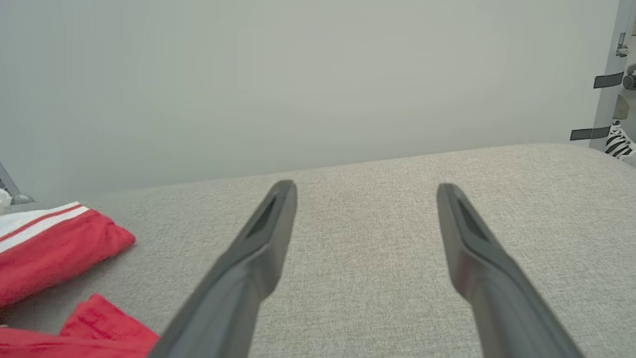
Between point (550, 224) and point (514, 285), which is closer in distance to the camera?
point (514, 285)

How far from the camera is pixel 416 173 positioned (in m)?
0.398

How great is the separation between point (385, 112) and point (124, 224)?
40.9cm

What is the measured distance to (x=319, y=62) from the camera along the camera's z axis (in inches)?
22.10

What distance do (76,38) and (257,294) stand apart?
0.702m

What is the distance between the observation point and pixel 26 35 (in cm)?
61.5

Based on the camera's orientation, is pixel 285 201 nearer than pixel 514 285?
No

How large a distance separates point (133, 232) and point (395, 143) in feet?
1.388

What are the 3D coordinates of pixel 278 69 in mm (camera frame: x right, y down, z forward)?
(-64, -180, 580)

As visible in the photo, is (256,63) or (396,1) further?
(256,63)

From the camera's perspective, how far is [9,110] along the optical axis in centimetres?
70.8

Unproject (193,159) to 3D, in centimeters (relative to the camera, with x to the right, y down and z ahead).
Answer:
(-23.9, -3.8, 70.6)

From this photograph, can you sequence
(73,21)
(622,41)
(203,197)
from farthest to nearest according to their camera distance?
1. (73,21)
2. (622,41)
3. (203,197)

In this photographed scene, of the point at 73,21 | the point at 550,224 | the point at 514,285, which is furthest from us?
the point at 73,21

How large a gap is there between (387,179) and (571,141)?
41.1 centimetres

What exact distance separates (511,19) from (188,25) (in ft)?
1.634

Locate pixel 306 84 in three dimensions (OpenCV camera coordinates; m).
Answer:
(-0.018, -0.158, 0.585)

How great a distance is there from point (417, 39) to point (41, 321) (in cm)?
53.7

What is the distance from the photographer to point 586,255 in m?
0.251

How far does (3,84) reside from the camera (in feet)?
2.224

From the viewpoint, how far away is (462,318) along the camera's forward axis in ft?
0.734

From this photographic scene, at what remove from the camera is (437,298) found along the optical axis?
0.788 feet

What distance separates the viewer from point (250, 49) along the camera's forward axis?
568 mm
